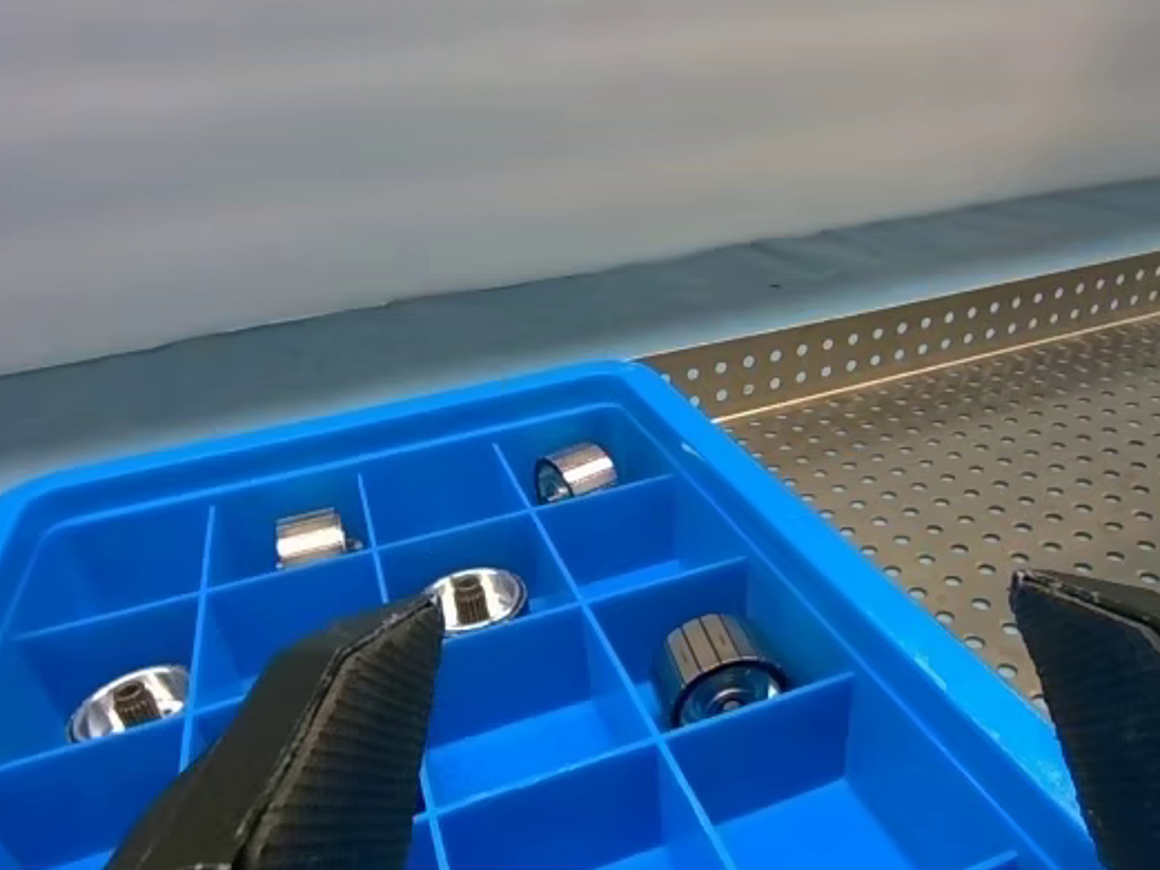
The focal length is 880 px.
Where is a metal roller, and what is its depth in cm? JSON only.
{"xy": [715, 670], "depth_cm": 23.7}
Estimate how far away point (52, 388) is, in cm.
56.0
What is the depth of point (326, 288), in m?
0.65
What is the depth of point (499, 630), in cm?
25.2
